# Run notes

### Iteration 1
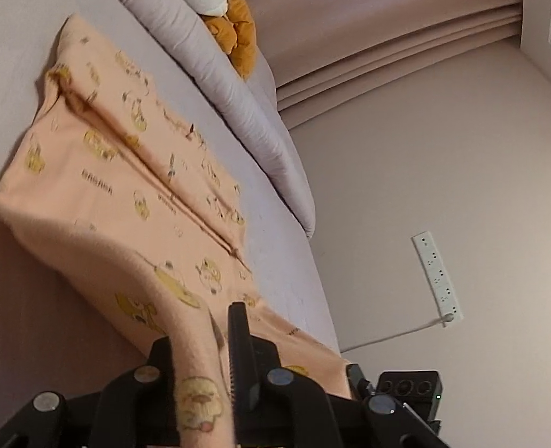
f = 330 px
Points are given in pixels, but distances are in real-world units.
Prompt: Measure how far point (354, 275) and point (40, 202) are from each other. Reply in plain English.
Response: The distance is about 1.46m.

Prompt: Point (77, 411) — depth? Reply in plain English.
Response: Close to 0.06m.

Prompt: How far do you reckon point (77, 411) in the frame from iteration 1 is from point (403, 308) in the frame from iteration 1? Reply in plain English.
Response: It's about 1.49m.

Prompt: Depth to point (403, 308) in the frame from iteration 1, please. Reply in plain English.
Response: 1.37m, roughly.


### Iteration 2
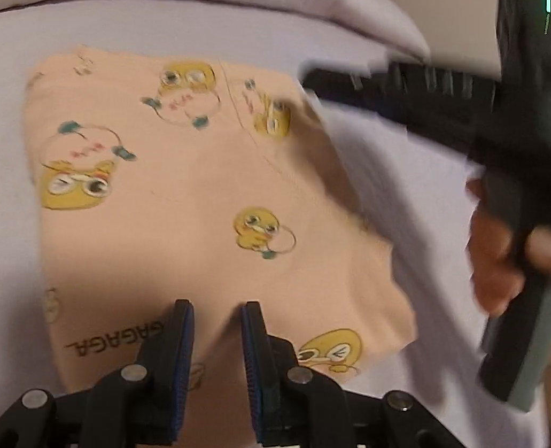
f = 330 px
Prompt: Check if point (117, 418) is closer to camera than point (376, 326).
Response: yes


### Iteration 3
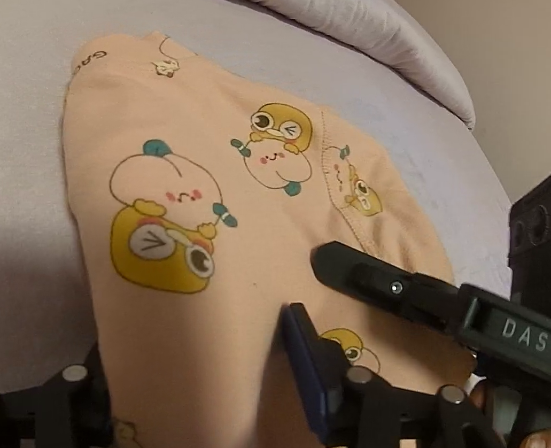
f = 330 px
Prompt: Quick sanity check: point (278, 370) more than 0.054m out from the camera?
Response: yes

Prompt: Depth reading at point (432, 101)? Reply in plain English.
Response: It's about 0.55m away.

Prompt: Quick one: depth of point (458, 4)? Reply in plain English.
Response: Close to 0.92m.

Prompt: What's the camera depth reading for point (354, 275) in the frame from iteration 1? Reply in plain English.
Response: Close to 1.51m.


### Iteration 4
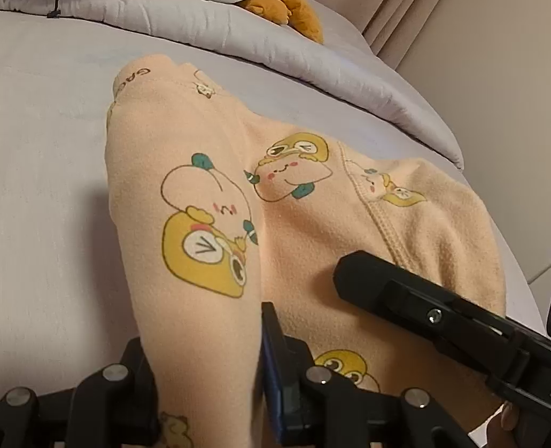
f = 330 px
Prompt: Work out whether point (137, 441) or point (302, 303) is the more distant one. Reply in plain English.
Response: Point (302, 303), I'd say.

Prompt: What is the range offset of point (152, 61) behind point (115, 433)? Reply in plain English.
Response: Depth difference is 0.08m.

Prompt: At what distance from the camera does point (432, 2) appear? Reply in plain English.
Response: 1.25m.

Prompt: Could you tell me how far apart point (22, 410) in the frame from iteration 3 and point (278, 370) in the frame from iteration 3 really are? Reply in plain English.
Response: 0.09m

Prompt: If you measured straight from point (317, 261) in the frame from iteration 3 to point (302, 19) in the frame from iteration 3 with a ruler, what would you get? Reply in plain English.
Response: ~0.33m

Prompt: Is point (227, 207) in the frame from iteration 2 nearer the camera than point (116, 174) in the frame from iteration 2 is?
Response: no

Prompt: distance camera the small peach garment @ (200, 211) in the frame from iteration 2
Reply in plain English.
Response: The small peach garment @ (200, 211) in the frame from iteration 2 sits about 0.17m away.

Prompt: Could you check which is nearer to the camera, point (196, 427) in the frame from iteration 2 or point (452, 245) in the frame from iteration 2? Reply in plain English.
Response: That's point (196, 427) in the frame from iteration 2.

